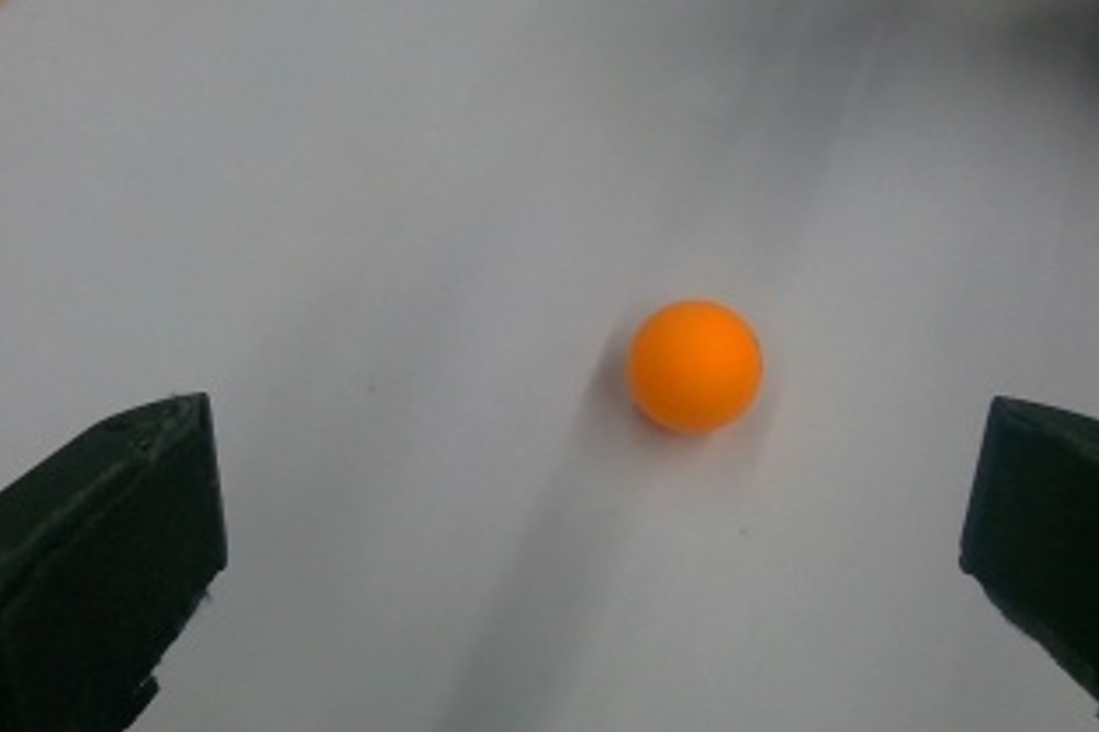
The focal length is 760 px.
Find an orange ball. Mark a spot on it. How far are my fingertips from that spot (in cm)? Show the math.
Where the fingertips would meet: pixel (590, 422), depth ≈ 11.4 cm
Orange ball: pixel (691, 351), depth ≈ 21.9 cm
Forward = object depth - fingertip depth = 21.9 - 11.4 = 10.5 cm
Right of the fingertips ≈ 3.8 cm
Down from the fingertips ≈ -1.3 cm
Distance = √(forward² + right² + down²) = √(10.5² + 3.8² + (-1.3)²) = 11.2 cm
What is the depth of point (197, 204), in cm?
29.4
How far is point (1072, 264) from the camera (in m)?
0.269
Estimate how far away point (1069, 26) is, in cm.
31.7
